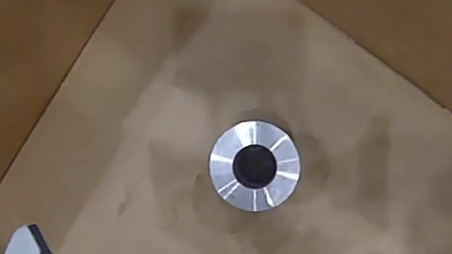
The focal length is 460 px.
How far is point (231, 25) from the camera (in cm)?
23.7
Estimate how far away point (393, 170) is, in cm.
24.2
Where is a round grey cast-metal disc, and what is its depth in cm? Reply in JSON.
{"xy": [254, 156], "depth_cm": 19.7}
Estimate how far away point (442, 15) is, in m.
0.153
